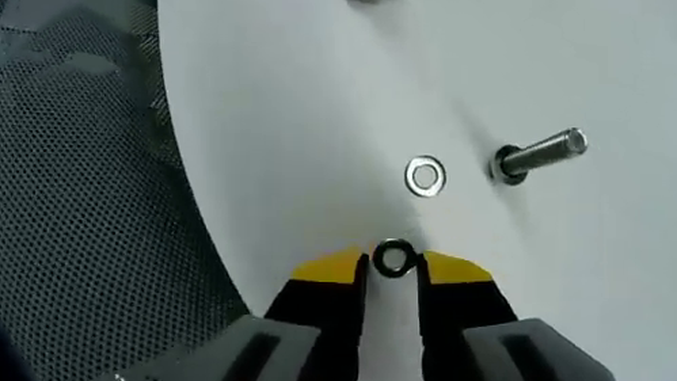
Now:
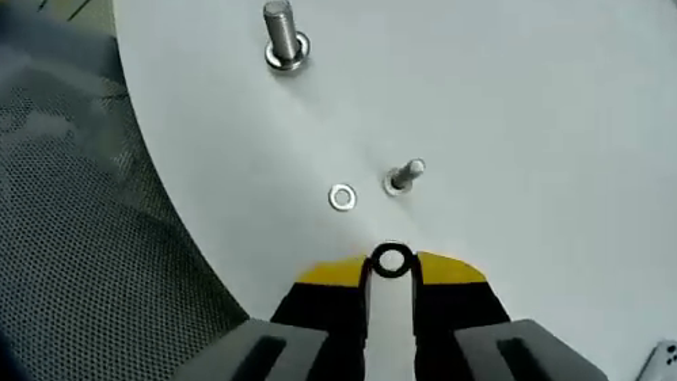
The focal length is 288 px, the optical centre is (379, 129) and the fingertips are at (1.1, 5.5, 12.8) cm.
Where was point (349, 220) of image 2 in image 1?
[426, 210]
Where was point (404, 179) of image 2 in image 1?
[523, 165]
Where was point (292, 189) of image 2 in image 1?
[352, 153]
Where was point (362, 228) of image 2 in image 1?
[447, 226]
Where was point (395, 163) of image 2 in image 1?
[513, 139]
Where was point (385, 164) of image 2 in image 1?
[493, 140]
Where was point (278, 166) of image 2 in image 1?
[337, 117]
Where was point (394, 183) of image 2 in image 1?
[504, 168]
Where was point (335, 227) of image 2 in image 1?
[408, 216]
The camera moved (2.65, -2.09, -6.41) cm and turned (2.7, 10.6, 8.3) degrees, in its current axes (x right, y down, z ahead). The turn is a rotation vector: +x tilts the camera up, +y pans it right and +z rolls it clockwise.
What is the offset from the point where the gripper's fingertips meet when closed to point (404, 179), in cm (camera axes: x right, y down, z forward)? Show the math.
Match in image 1: (523, 165)
Lens distortion: too large to triangulate
Depth by eye ≈ 18.1 cm
Right of the camera = (x - centre x) × depth / focal length = (404 - 379) × 18.1 / 288 = 1.6 cm
Down from the camera = (y - centre y) × depth / focal length = (179 - 129) × 18.1 / 288 = 3.1 cm
Offset = (right, down, depth) - fingertips = (1.6, 3.1, 18.1) - (1.1, 5.5, 12.8) = (0.5, -2.4, 5.3) cm
Would closing now pinch that exact spot? no
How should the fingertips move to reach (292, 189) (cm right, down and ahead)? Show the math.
Match in image 1: (352, 153)
Lens distortion: too large to triangulate
Depth by eye ≈ 19.7 cm
Right of the camera ≈ -6.3 cm
Down from the camera ≈ 4.3 cm
Offset = (right, down, depth) - fingertips = (-6.3, 4.3, 19.7) - (1.1, 5.5, 12.8) = (-7.4, -1.2, 6.9) cm
Would closing now pinch that exact spot? no
